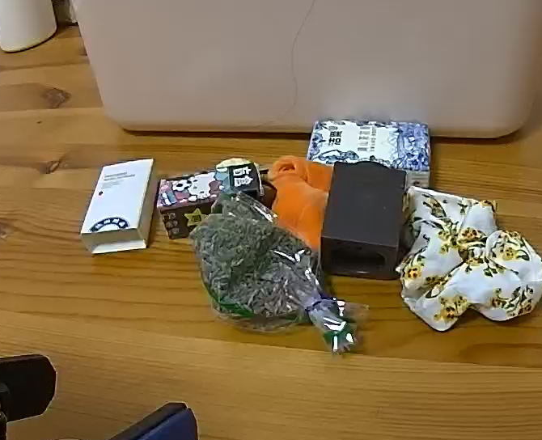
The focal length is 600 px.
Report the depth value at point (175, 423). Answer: 4.7 in
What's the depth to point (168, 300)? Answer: 11.0 in
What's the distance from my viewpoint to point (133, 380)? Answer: 9.6 in
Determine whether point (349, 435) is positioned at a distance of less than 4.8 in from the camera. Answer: nope
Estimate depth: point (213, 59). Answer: 13.3 in
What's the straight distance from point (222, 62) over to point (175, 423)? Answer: 10.0 in
